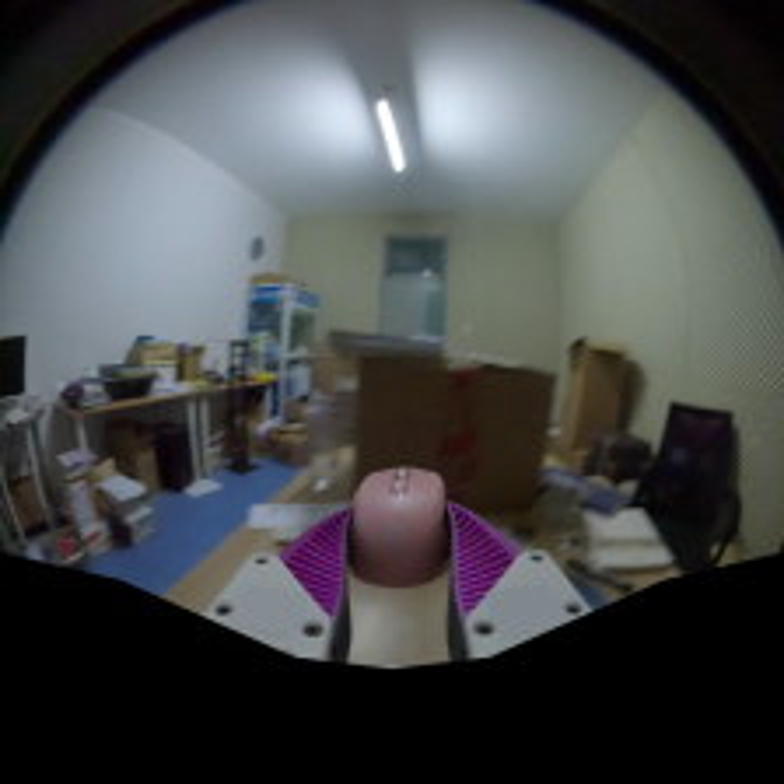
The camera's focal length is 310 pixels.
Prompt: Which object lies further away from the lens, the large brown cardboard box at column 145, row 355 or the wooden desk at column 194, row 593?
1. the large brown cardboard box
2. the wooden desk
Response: 1

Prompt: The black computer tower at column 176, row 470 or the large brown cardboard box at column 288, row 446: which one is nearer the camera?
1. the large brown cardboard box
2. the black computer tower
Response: 2

